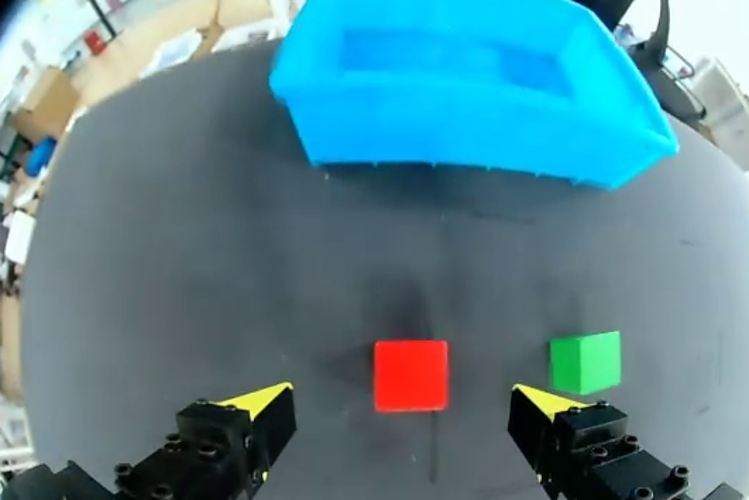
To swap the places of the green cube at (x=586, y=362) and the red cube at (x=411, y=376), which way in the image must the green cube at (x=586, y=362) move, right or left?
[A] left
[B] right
[A]
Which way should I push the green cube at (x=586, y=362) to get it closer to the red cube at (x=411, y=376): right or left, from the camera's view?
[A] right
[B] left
[B]
